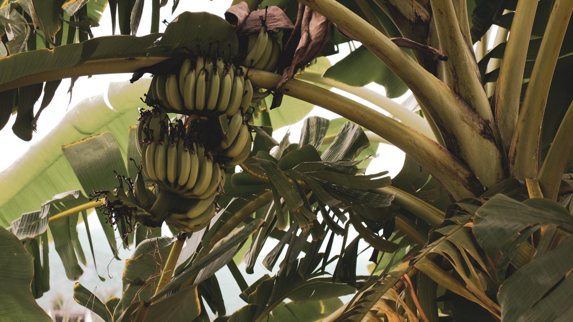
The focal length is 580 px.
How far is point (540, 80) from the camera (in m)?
1.60
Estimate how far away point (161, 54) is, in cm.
161.7
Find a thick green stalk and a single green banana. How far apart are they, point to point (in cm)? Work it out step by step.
Thick green stalk: pixel (384, 129), depth ≈ 165.9 cm
Single green banana: pixel (161, 160), depth ≈ 159.7 cm
Difference across the image ≈ 63.5 cm
Depth difference = 165.9 − 159.7 = 6.2 cm
Straight-line distance = √(difference across the image² + depth difference²) = √(63.5² + 6.2²) = 63.8 cm
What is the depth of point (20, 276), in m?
1.45
